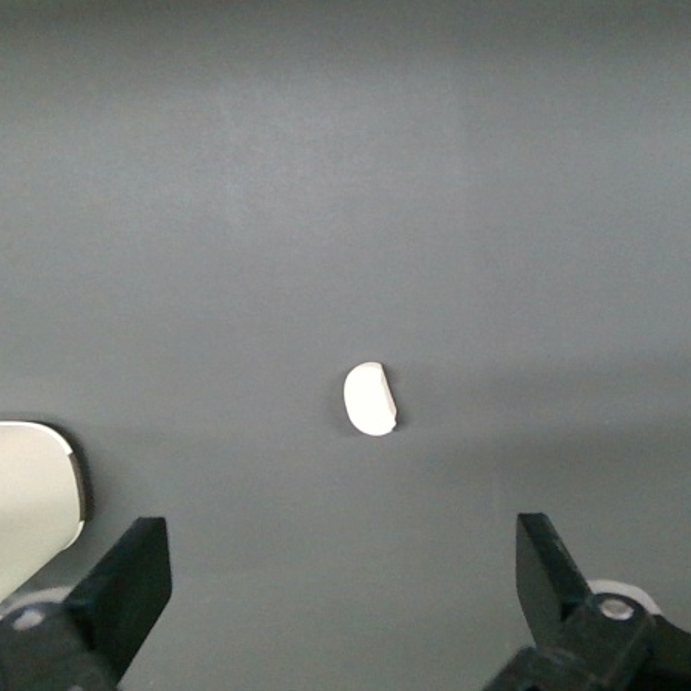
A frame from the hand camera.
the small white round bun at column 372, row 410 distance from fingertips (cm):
36.7
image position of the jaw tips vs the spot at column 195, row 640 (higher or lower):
higher
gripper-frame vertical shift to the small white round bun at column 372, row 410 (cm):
down: 4.3
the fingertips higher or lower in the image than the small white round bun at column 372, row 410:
lower
